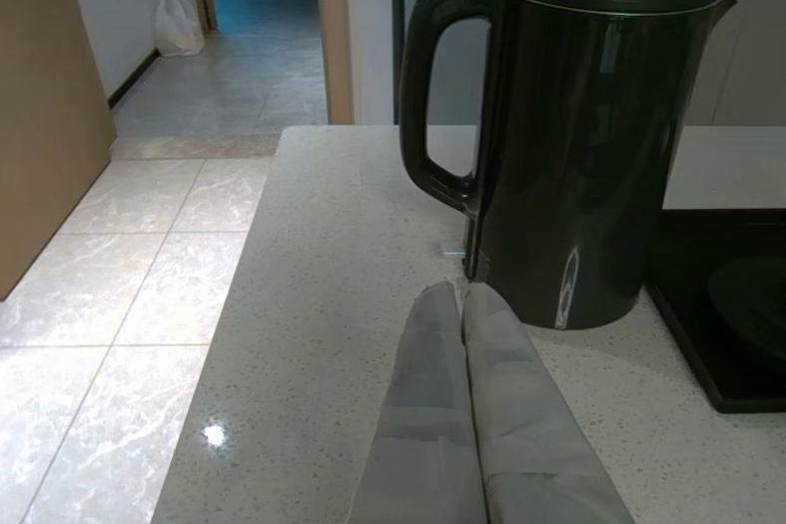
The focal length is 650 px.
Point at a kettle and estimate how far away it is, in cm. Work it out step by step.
Pixel: (577, 153)
Endpoints: (402, 79), (671, 166)
Span in pixels = sqrt((671 - 402)^2 + (166 - 79)^2) = 283 px
Real span ≈ 18.4 cm
Depth = focal length * real span / span in pixels = 650 * 18.4 / 283 = 42.3 cm
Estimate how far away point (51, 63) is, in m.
2.35
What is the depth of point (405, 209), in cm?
62.6
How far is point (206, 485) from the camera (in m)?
0.37
